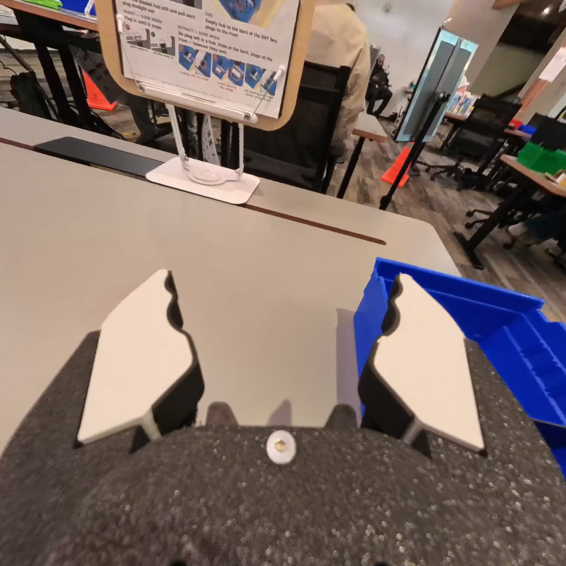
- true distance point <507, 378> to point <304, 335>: 257 mm
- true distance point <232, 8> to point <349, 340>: 523 mm
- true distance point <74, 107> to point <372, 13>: 6218 mm
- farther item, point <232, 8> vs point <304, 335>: Point <232, 8>
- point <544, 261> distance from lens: 2350 mm
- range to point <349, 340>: 318 mm
